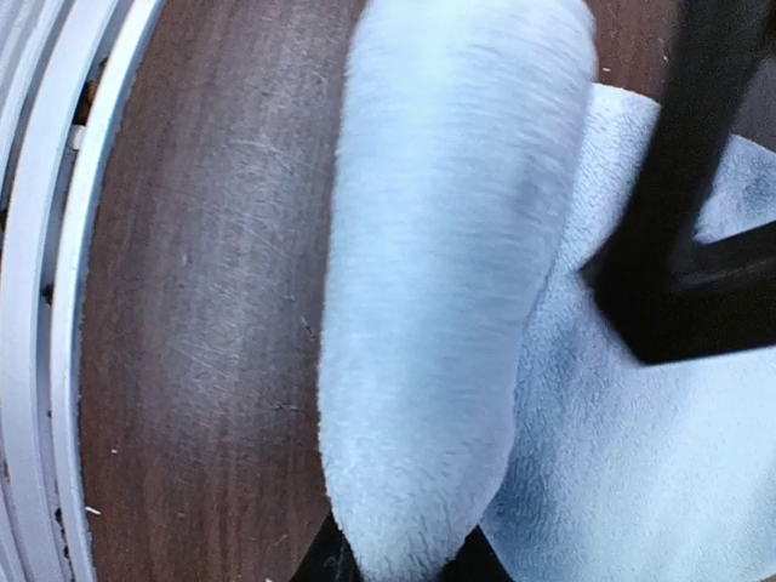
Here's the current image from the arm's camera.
What movement along the gripper's own three axes takes its tips to the towel near (449, 304)?
Right 9 mm, up 52 mm, forward 8 mm
